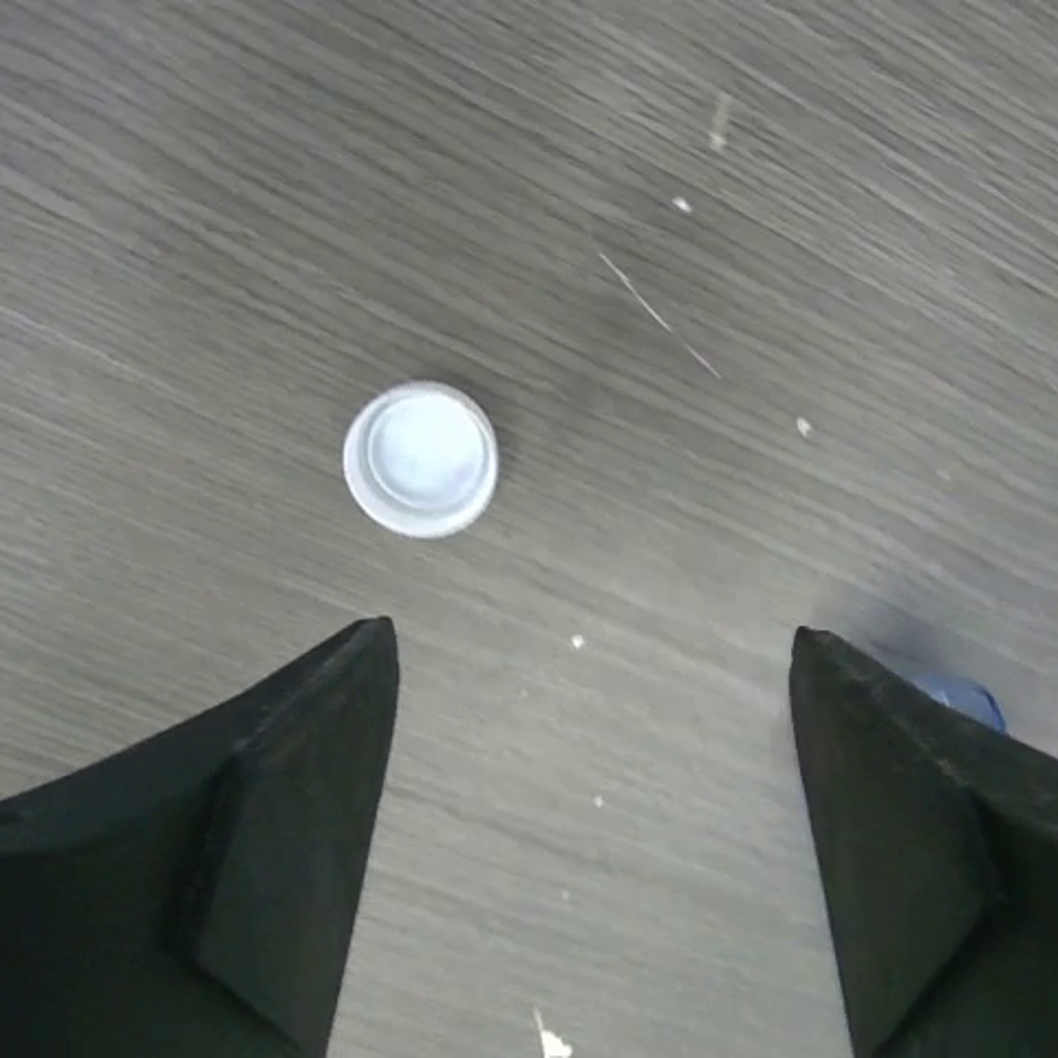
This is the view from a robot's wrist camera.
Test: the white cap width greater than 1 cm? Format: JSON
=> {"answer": true}
